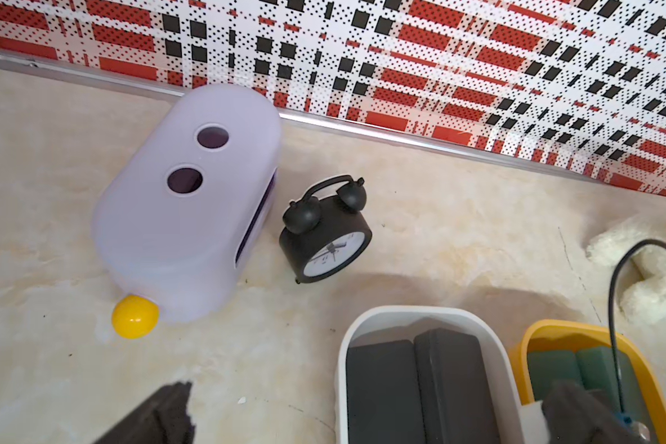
Input: right of the claw: the small yellow ball?
Output: No.
Input: What's the camera depth reading for the small yellow ball? No need to be exact.
Output: 28 centimeters.
